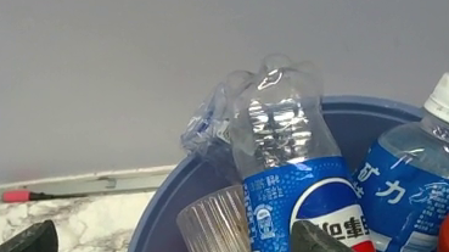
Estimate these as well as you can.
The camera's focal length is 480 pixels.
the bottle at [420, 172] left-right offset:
Right by 126 mm
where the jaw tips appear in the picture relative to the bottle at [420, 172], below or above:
Below
